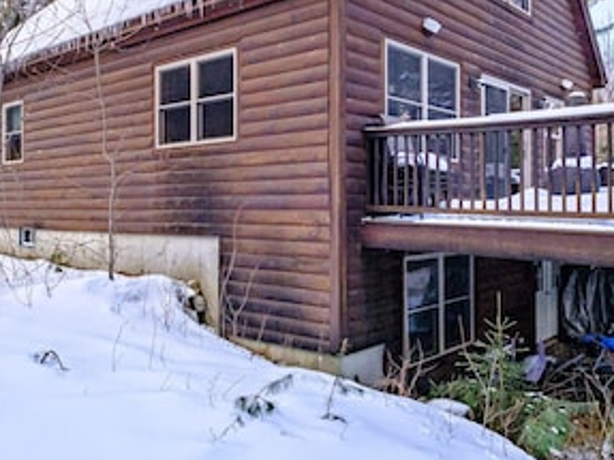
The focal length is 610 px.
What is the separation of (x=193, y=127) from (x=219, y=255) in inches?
63.9

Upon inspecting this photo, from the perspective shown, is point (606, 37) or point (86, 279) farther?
point (606, 37)

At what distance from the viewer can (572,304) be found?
30.6ft

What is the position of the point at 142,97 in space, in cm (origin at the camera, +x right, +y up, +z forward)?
(-216, 180, 828)

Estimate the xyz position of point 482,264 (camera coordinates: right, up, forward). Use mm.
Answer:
(2454, -457, 8264)

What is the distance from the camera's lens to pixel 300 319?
6.60m

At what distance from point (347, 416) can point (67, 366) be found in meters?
1.91

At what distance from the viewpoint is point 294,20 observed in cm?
637

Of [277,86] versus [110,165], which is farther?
[110,165]

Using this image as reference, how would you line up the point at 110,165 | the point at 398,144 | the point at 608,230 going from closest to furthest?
the point at 608,230
the point at 398,144
the point at 110,165

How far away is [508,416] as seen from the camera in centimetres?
523

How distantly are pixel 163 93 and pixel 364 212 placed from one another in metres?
3.38

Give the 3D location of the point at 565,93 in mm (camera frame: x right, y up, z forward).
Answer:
(4733, 2496, 10470)

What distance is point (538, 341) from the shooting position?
942 centimetres

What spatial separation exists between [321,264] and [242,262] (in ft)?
3.95

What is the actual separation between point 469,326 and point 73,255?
5.83 meters

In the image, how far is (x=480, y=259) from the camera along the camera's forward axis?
821cm

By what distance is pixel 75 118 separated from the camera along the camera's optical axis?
30.7 feet

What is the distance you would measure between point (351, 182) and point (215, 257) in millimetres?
2129

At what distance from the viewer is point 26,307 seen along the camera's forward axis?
615cm

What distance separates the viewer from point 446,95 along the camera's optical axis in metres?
7.57

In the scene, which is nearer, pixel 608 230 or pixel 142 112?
pixel 608 230

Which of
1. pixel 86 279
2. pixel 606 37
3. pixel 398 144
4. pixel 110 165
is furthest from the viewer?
pixel 606 37
